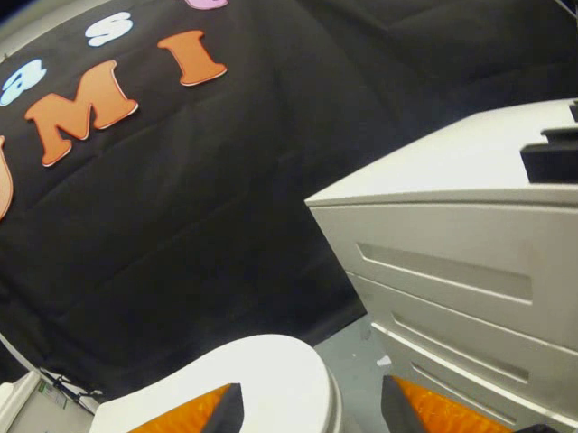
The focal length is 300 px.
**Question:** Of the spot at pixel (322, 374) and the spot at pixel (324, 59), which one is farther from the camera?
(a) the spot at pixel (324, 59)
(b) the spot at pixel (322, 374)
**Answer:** (a) the spot at pixel (324, 59)

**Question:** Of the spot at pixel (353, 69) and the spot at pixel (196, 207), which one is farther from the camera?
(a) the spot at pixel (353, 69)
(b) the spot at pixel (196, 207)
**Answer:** (a) the spot at pixel (353, 69)

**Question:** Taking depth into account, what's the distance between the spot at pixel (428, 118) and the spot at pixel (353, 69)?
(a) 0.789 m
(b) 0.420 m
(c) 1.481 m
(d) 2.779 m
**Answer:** (b) 0.420 m

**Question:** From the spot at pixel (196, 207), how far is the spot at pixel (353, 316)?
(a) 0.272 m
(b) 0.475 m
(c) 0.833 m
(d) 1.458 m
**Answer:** (c) 0.833 m

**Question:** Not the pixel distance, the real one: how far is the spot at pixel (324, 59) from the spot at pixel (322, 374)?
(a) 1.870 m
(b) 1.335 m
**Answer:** (b) 1.335 m

